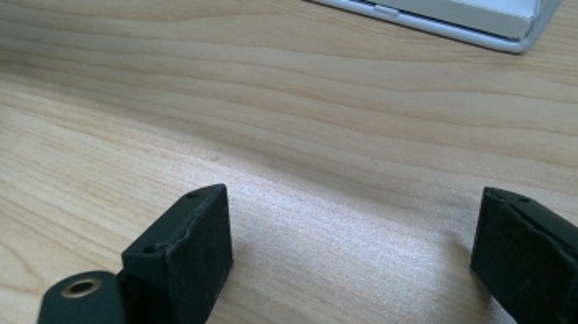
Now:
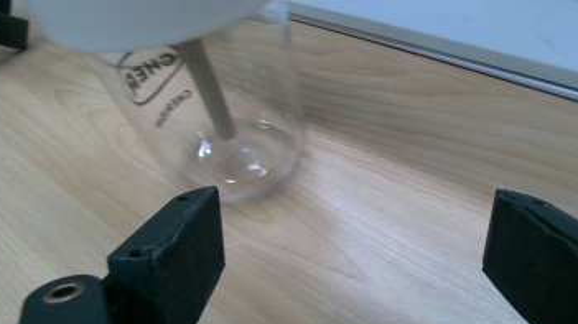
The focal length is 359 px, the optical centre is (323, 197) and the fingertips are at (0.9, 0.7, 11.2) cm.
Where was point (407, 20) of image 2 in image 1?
out of view
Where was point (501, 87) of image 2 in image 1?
[271, 3]
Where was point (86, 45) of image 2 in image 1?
out of view
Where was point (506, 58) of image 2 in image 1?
out of view
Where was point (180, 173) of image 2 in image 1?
out of view
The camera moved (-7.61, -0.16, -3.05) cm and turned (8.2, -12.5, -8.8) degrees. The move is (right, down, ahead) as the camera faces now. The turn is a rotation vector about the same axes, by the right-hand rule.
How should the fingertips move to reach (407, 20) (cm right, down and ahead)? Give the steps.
Match in image 1: out of view, so can't triangulate
Depth ~ 22.6 cm
Right of the camera = (x - centre x) * depth / focal length = (407 - 323) * 22.6 / 359 = 5.3 cm
Down from the camera = (y - centre y) * depth / focal length = (20 - 197) * 22.6 / 359 = -11.1 cm
From the fingertips = (right, down, depth) - fingertips = (5.3, -11.1, 22.6) - (0.9, 0.7, 11.2) = (4.4, -11.8, 11.4) cm
Between the fingers? no
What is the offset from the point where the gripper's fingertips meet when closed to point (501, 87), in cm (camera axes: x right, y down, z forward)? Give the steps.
Match in image 1: (271, 3)
Lens distortion: small
With the camera's turn undone = (271, 3) rotated by (-8.2, 12.5, 8.8) degrees = (375, 65)
Parallax in x = 375 - 501 = -126 px
Pixels from centre = 375 - 323 = 52 px
Depth = (focal length * move right - pixels from centre * move ahead) / parallax = (359 * (-7.61) - 52 * (-3.05)) / (-126) = (-2731.99 - (-158.6)) / (-126) = -2573.39 / (-126) = 20.4 cm
Right of the camera = (x - centre x) * depth / focal length = (501 - 323) * 20.4 / 359 = 10.1 cm
Down from the camera = (y - centre y) * depth / focal length = (87 - 197) * 20.4 / 359 = -6.3 cm
From the fingertips = (right, down, depth) - fingertips = (10.1, -6.3, 20.4) - (0.9, 0.7, 11.2) = (9.2, -7.0, 9.2) cm
Between the fingers? no
